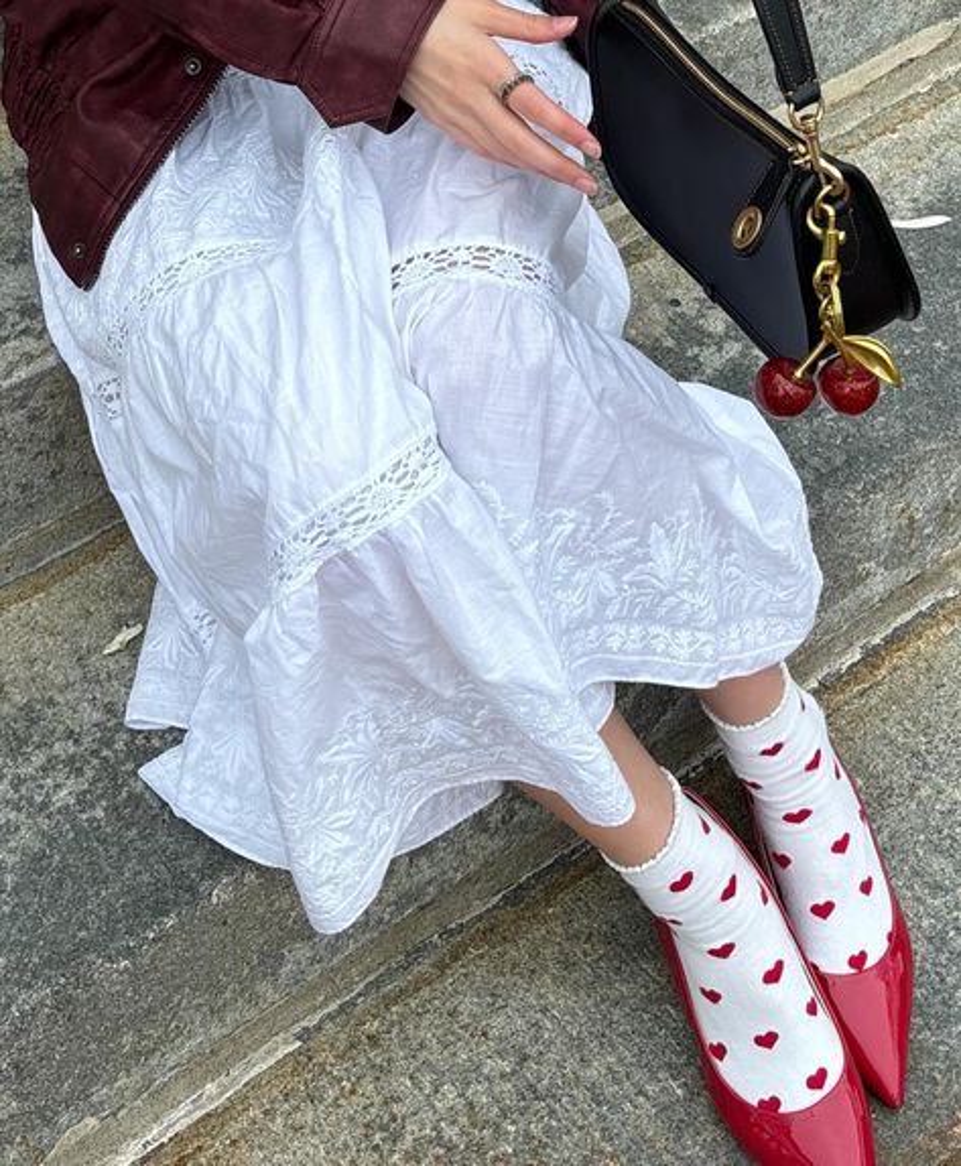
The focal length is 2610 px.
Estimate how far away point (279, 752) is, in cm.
133.6
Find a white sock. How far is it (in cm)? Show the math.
Pixel: (740, 965)
Endpoints: (663, 770), (805, 1108)
Size in pixels = √((805 - 663)² + (1108 - 770)²) = 367 px
Physical size ≈ 20.5 cm
Depth = focal length · physical size / size in pixels = 2610 · 20.5 / 367 = 145.8 cm
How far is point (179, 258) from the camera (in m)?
1.334
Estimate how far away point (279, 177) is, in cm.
137.1
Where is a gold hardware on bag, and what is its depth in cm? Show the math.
Pixel: (831, 265)
Endpoints: (807, 114), (852, 364)
Size in pixels = √((852 - 807)² + (364 - 114)²) = 254 px
Physical size ≈ 13.0 cm
Depth = focal length · physical size / size in pixels = 2610 · 13.0 / 254 = 133.6 cm
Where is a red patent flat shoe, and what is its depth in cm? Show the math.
Pixel: (870, 992)
Endpoints: (838, 756), (899, 1106)
Size in pixels = √((899 - 838)² + (1106 - 756)²) = 355 px
Physical size ≈ 20.5 cm
Depth = focal length · physical size / size in pixels = 2610 · 20.5 / 355 = 150.7 cm
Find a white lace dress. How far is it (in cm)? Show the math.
Pixel: (409, 488)
Endpoints: (230, 74), (596, 821)
Size in pixels = √((596 - 230)² + (821 - 74)²) = 832 px
Physical size ≈ 42.6 cm
Depth = focal length · physical size / size in pixels = 2610 · 42.6 / 832 = 133.6 cm
